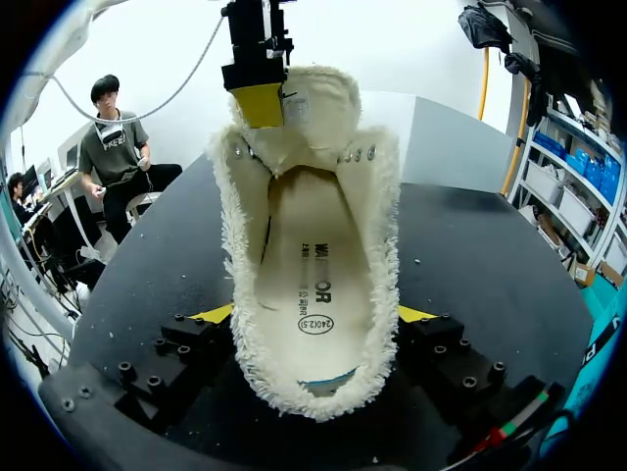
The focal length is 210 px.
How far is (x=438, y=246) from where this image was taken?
0.18m

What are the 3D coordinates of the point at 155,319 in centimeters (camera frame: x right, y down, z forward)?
(-11.3, 6.1, 10.4)

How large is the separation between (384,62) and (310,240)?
4.994ft

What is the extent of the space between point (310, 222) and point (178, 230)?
0.14m

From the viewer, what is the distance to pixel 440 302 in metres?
0.13

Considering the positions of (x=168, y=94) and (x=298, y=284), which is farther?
(x=168, y=94)

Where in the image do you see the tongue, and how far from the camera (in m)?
(295, 109), 0.123 m

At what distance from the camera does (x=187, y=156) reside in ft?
4.45

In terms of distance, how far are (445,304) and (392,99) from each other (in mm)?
324

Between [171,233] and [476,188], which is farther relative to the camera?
[476,188]

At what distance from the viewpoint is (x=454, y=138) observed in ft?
0.83

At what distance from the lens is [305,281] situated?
11.8cm

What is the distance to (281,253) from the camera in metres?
0.13

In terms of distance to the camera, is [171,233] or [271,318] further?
[171,233]

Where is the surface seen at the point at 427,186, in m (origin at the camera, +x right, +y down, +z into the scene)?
(0.185, -0.077, 0.299)

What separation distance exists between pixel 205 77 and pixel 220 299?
1618 mm

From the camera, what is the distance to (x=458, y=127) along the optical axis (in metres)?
0.24

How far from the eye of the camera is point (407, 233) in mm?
198
